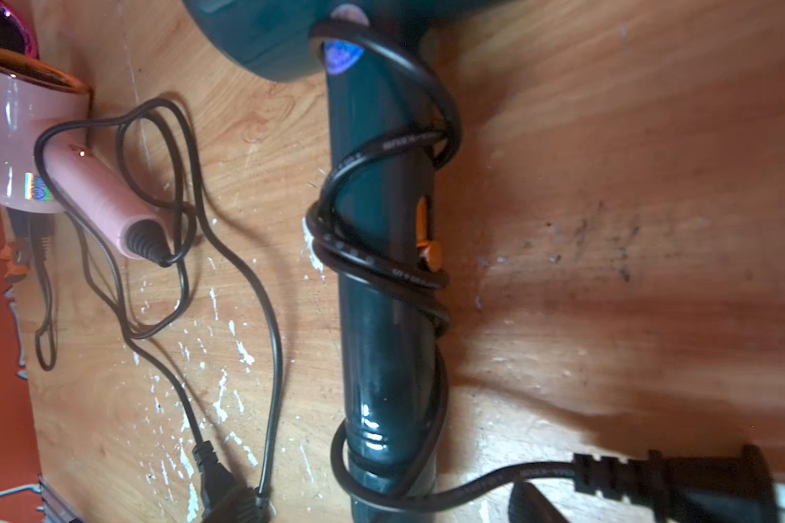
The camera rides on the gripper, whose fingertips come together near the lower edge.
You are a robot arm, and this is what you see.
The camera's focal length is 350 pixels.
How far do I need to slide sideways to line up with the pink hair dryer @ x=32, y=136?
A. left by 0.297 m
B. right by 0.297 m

A.

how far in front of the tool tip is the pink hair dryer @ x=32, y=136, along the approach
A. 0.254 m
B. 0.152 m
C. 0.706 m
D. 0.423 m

A.

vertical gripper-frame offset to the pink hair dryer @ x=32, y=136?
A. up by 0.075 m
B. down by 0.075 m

A.

